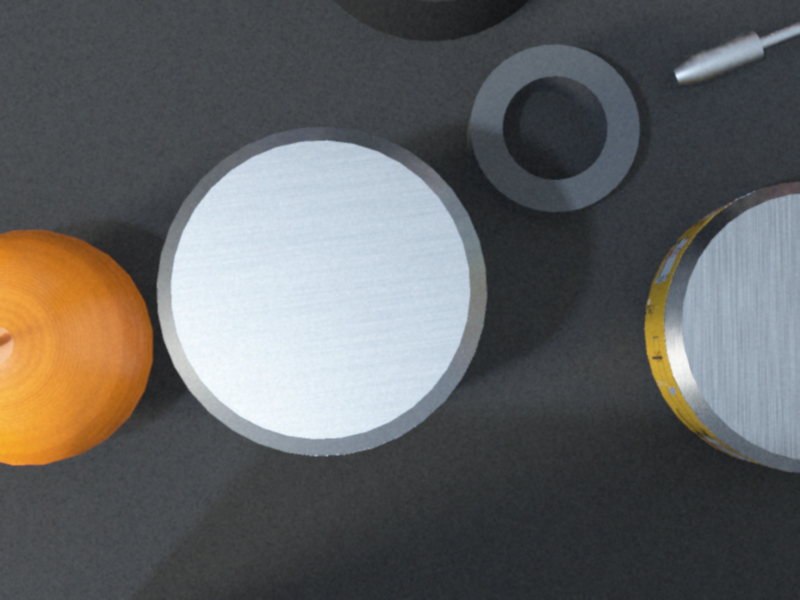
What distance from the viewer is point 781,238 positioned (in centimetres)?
32.5

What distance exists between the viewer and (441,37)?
1.181ft

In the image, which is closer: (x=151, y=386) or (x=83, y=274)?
(x=83, y=274)

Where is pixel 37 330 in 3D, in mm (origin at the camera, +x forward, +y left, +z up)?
(297, 96, -8)

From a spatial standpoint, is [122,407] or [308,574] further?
[308,574]

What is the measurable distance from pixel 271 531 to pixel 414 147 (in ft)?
0.427

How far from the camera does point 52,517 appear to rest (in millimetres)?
355

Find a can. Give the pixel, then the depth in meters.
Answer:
[321, 291], 0.249 meters

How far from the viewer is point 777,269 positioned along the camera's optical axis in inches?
12.76

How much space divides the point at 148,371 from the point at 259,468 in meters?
0.051

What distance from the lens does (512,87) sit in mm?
343

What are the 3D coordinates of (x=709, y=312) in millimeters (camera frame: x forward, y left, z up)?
(323, -89, -4)

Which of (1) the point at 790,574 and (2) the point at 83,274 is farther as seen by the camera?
(1) the point at 790,574

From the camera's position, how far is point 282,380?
24.7cm

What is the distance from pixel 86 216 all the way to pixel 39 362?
77 mm

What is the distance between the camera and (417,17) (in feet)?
1.115

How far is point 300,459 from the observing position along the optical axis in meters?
0.356

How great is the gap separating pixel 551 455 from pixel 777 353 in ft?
0.251
